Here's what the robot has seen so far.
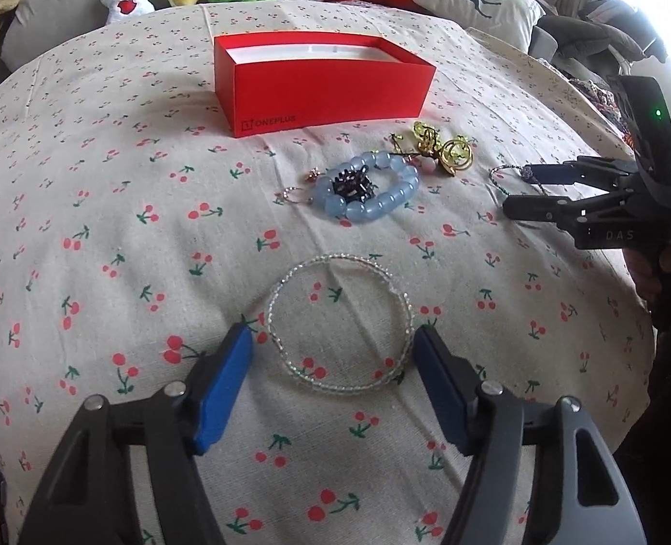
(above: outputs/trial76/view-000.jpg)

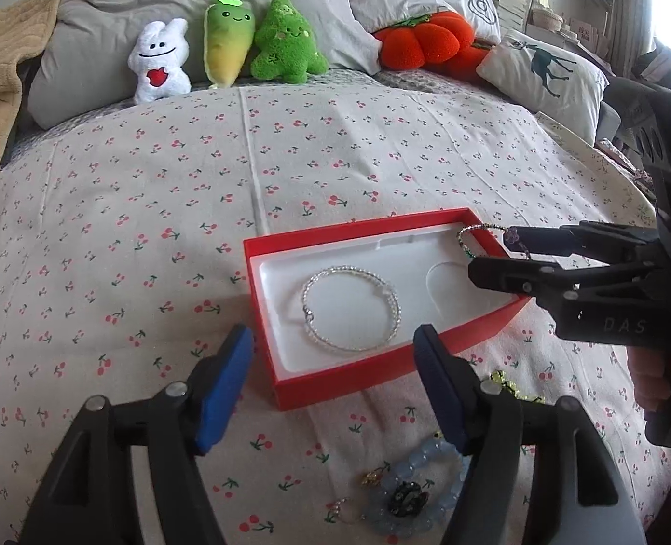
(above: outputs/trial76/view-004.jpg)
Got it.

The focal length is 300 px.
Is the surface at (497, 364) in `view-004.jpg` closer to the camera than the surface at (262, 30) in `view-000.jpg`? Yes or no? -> Yes.
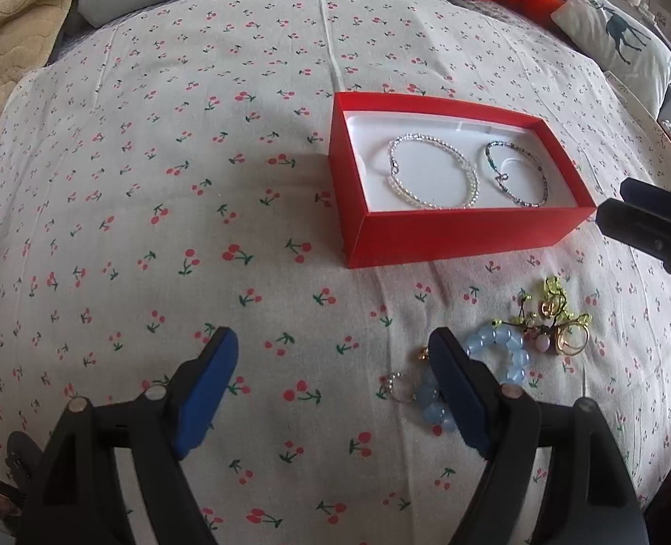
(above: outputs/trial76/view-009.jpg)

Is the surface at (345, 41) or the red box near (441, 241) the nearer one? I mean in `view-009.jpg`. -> The red box near (441, 241).
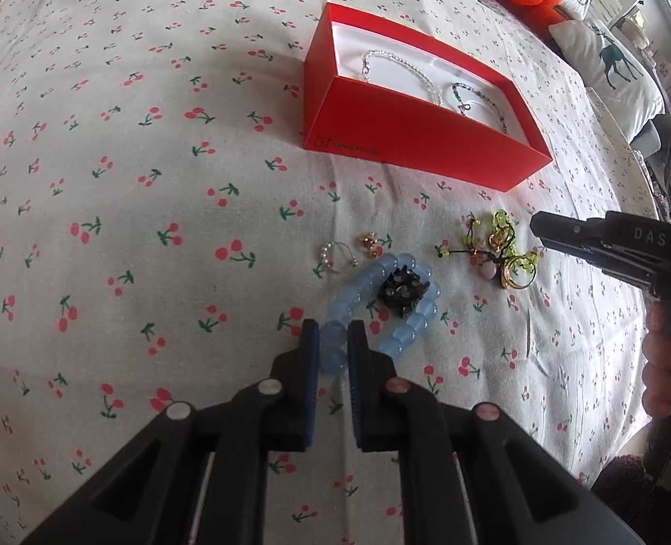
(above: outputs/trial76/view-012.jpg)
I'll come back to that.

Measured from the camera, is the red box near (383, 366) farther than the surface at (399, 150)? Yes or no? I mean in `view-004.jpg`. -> No.
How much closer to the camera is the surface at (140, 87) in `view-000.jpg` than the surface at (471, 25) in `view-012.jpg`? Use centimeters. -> 7.9 cm.
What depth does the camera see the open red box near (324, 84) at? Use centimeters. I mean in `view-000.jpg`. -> Around 18.0 cm.
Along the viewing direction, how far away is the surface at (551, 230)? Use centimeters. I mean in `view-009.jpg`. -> Around 16.2 cm.
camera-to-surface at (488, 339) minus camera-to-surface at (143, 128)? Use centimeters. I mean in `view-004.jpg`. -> Around -8.2 cm.
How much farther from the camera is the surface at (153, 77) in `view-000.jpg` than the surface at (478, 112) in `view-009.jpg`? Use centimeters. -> 4.3 cm.
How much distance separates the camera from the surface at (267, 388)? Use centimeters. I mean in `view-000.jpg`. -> Around 10.1 cm.
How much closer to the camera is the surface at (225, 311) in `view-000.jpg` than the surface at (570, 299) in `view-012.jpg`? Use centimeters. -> 8.9 cm.
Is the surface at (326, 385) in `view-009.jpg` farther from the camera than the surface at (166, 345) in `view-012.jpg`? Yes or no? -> Yes.
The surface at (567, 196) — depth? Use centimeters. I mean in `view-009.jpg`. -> Around 16.6 cm.
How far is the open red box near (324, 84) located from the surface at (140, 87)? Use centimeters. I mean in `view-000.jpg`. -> Around 19.7 cm.
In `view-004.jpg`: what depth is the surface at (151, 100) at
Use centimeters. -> Around 38.7 cm.
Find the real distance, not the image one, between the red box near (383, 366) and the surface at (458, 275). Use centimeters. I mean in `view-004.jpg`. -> Around 9.6 cm.
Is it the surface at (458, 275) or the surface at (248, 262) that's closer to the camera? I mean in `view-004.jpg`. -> The surface at (248, 262).
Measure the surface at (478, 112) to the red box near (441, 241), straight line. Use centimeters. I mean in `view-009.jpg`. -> Around 10.8 cm.
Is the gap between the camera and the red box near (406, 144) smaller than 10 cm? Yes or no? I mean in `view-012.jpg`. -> No.
